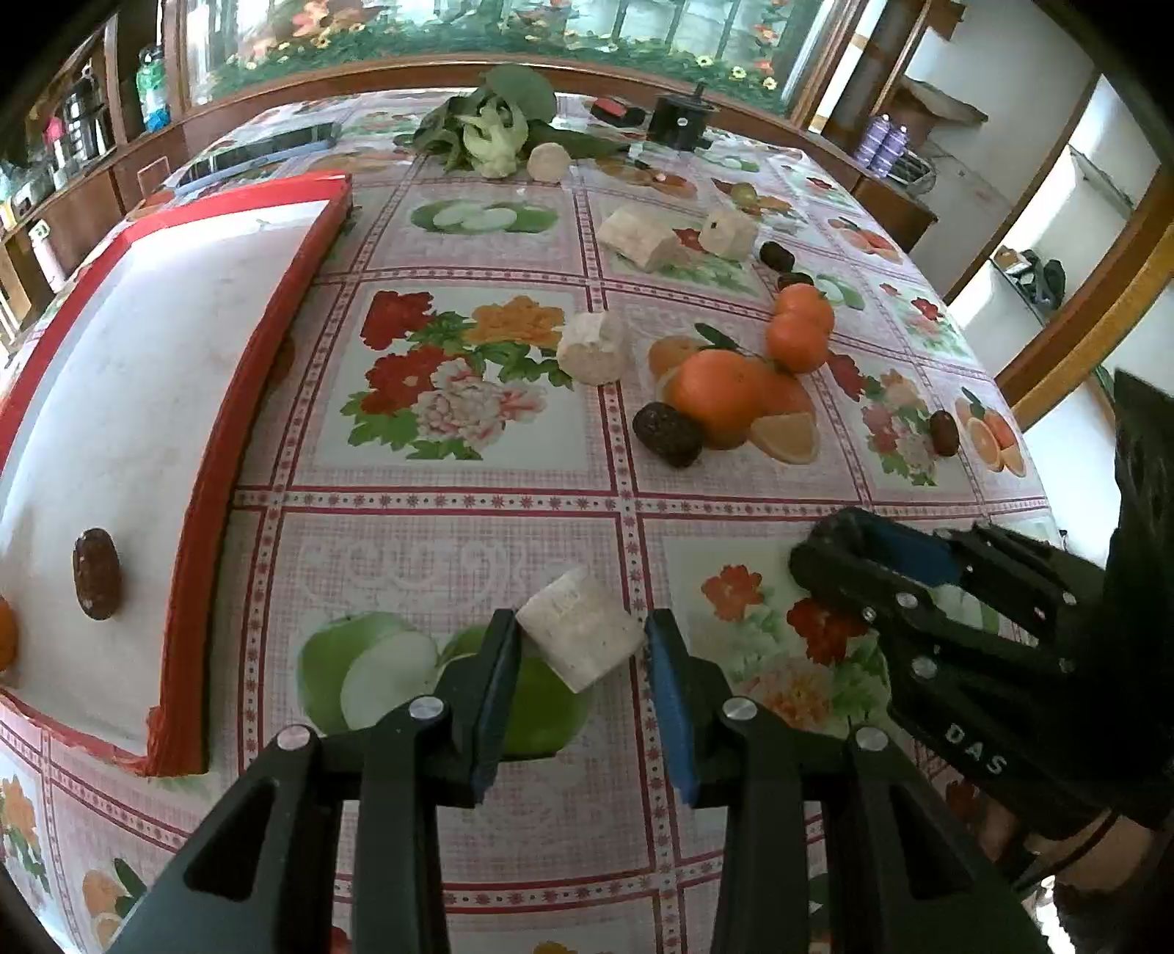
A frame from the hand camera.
[INFO] the pale cream chunk span across (meters): 0.025
[INFO] true distance the flowered tablecloth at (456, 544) to the pale cream chunk at (578, 627) (meters): 0.051
[INFO] larger camera distance the flowered tablecloth or the pale cream chunk: flowered tablecloth
